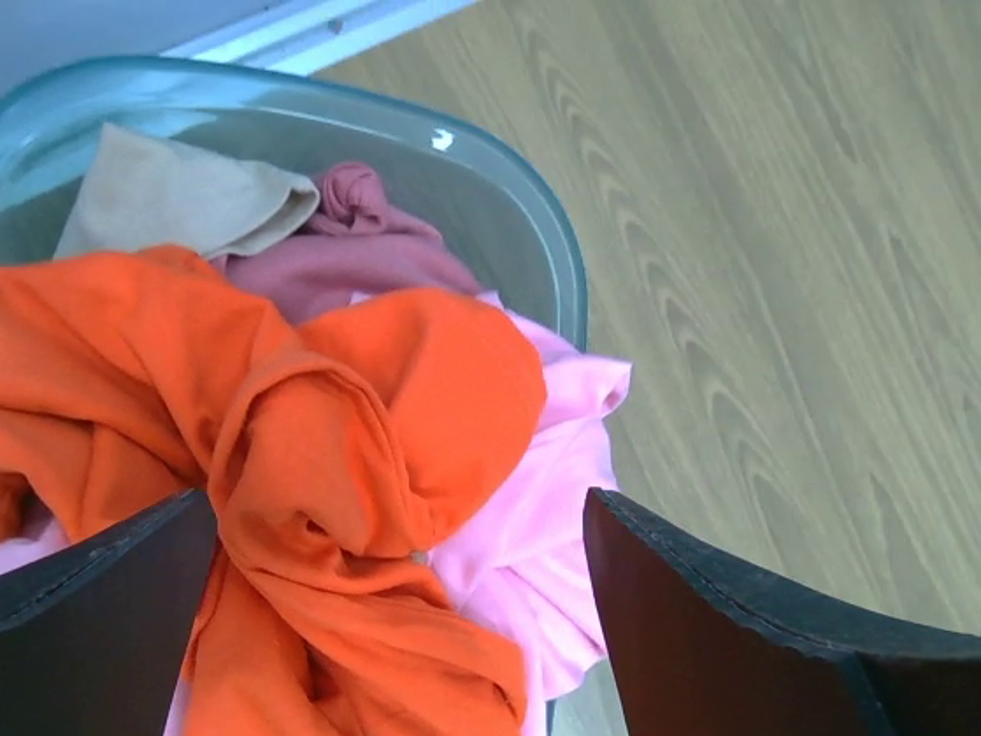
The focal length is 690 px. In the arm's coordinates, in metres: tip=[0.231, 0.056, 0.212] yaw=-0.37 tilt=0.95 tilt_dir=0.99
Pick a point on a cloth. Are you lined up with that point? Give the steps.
Cloth: at (151, 192)
Where the gripper would land if it went straight down: (354, 493)
Offset right in the image ~ -0.065 m
Offset up in the image ~ 0.113 m
Image right, in the arm's axes = (cos(yaw), sin(yaw)) = (cos(-0.37), sin(-0.37)) = (0.932, -0.362)
Image up, in the arm's axes = (-sin(yaw), cos(yaw)) = (0.362, 0.932)
Move = offset right * image right + offset up * image up = -0.065 * (0.932, -0.362) + 0.113 * (0.362, 0.932) = (-0.020, 0.129) m
Target = tip + move = (0.231, 0.056) + (-0.020, 0.129) = (0.211, 0.185) m
Length of the move = sqrt((-0.020)**2 + 0.129**2) = 0.131 m
Lined up (within 0.02 m)? 0.131 >= 0.02, so no
